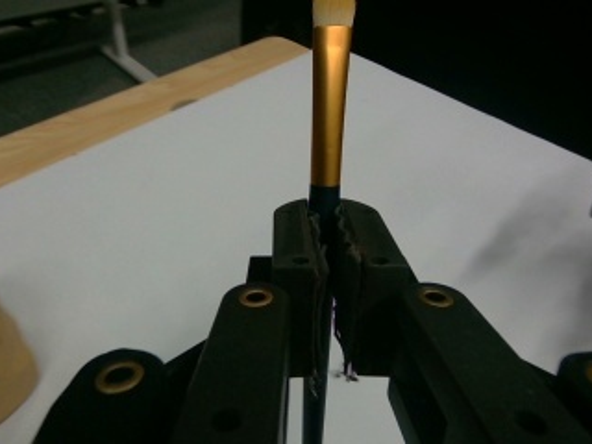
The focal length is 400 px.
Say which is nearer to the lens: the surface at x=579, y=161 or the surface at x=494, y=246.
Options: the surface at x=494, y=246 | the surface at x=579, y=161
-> the surface at x=494, y=246
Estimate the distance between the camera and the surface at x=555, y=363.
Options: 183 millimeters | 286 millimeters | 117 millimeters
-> 286 millimeters
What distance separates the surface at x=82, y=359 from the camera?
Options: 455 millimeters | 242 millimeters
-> 242 millimeters
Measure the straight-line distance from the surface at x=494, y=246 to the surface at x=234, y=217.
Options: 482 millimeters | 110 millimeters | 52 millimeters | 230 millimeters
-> 230 millimeters
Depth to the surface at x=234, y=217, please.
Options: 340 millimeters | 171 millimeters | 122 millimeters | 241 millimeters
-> 340 millimeters
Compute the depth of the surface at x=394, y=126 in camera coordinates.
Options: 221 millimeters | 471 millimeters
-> 471 millimeters
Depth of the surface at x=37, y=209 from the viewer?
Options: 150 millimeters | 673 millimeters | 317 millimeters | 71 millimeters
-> 317 millimeters
